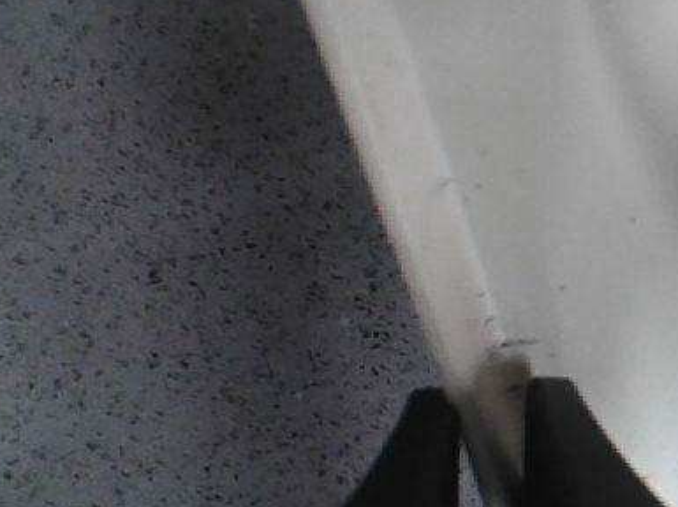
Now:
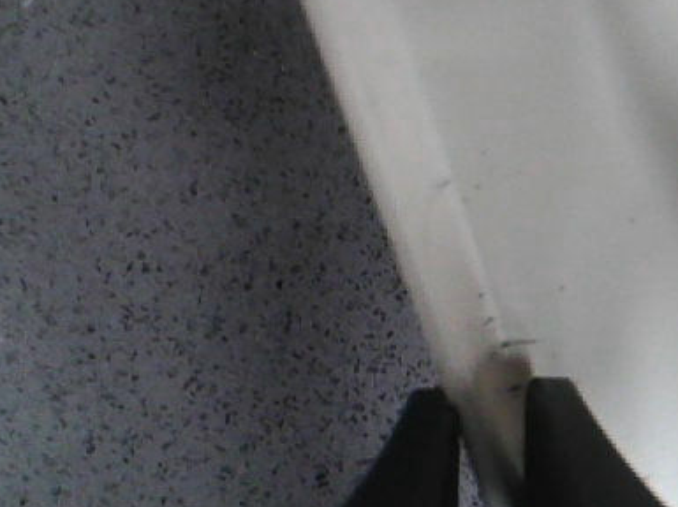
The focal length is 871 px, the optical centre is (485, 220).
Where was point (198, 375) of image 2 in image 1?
[25, 178]
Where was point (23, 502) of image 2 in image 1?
out of view
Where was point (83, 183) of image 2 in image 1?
out of view
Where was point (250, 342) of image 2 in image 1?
[77, 142]
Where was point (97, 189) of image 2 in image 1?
out of view
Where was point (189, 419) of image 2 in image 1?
[18, 223]
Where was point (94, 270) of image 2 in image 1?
out of view
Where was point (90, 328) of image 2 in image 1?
out of view
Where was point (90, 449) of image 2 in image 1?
out of view
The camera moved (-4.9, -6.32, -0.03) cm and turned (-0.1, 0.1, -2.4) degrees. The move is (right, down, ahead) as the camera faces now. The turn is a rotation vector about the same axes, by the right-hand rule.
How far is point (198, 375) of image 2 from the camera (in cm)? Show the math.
Same point in image 1: (25, 178)
Lens distortion: small
Corrected for the turn = (25, 178) rotated by (0.1, -0.1, 2.4) degrees = (25, 157)
Disparity in y = 157 - 375 = -218 px
Pixels from centre = 157 - 220 = -63 px
Depth = (focal length · move down - pixels from centre · move ahead) / disparity = (871 · (-6.32) - (-63) · (-0.03)) / (-218) = (-5504.72 - 1.89) / (-218) = -5506.61 / (-218) = 25.3 cm
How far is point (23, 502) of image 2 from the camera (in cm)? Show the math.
Same point in image 1: out of view, so can't triangulate
Estimated depth ≈ 25.4 cm
